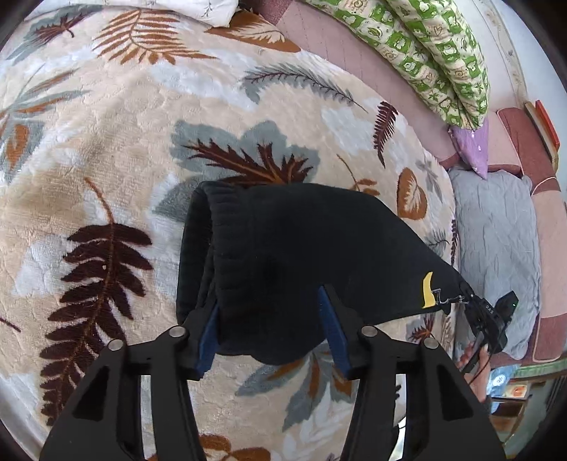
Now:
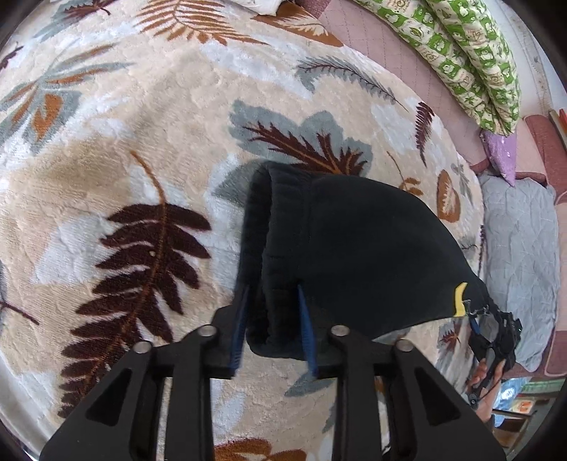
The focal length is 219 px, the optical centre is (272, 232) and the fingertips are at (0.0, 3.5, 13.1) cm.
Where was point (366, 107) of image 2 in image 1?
[315, 111]
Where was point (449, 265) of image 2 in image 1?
[414, 261]
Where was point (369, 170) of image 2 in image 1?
[315, 175]
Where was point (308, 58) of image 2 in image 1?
[257, 68]
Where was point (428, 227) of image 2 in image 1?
[387, 227]
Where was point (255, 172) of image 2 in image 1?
[193, 189]
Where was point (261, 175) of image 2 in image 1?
[197, 194]
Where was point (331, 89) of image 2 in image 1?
[278, 97]
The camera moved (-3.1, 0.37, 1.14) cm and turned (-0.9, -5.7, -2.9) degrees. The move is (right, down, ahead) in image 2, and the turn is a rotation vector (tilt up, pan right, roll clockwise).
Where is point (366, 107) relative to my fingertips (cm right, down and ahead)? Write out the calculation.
Same point in image 1: (315, 111)
Lens distortion: too large to triangulate
Depth ≈ 22.8 cm
Right of the camera ≈ 12.0 cm
Down from the camera ≈ -16.0 cm
From the fingertips = (right, down, depth) − fingertips = (12.0, -16.0, 22.8) − (0.0, 3.5, 13.1) = (12.0, -19.5, 9.7) cm
Would closing now pinch that exact spot? no
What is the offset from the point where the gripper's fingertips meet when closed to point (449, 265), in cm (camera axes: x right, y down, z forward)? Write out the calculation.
Same point in image 1: (414, 261)
Lens distortion: too large to triangulate
Depth ≈ 19.0 cm
Right of the camera ≈ 20.5 cm
Down from the camera ≈ 3.8 cm
From the fingertips = (right, down, depth) − fingertips = (20.5, 3.8, 19.0) − (0.0, 3.5, 13.1) = (20.5, 0.3, 5.9) cm
Would closing now pinch that exact spot? no
